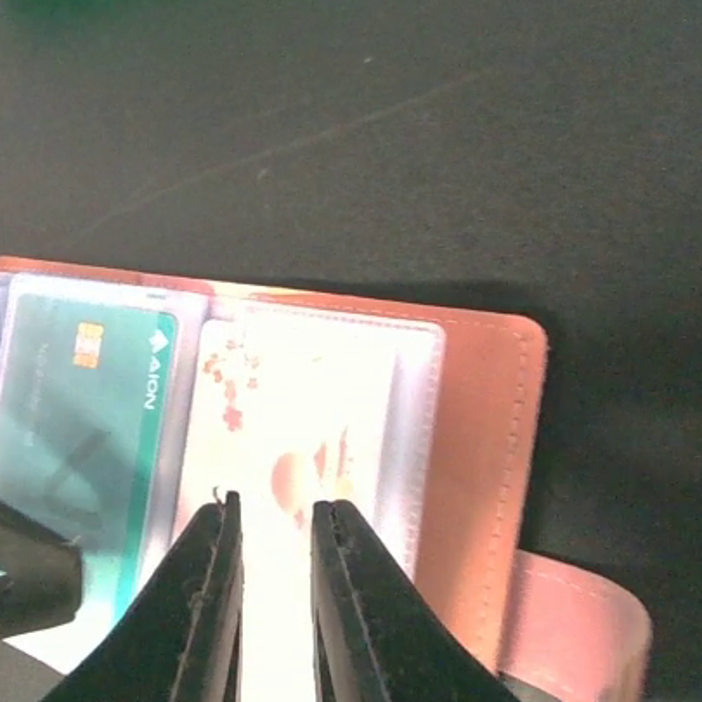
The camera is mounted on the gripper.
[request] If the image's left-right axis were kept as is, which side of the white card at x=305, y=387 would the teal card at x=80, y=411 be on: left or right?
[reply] left
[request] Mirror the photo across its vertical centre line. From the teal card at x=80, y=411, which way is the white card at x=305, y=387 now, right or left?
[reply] left
